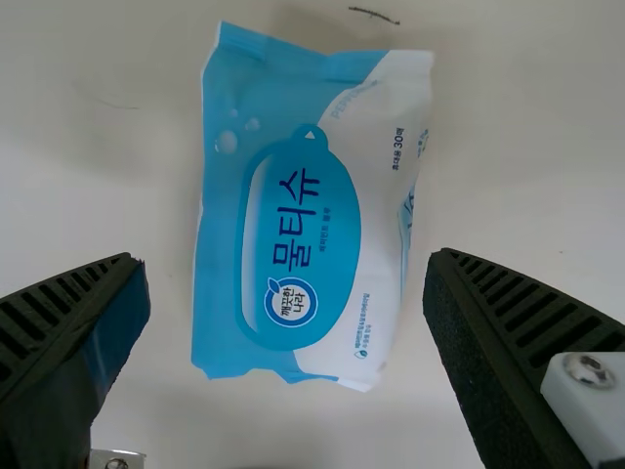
[request] The wet wipes pack — depth in millimetres? Number only.
[reply] 119
[request] Before the grasp: does the wet wipes pack fit within a 200mm grip aperture? Reply YES or NO.
[reply] YES.
[request] Tell me how long the wet wipes pack is, end to end. Measure in millimetres. Number only.
[reply] 124
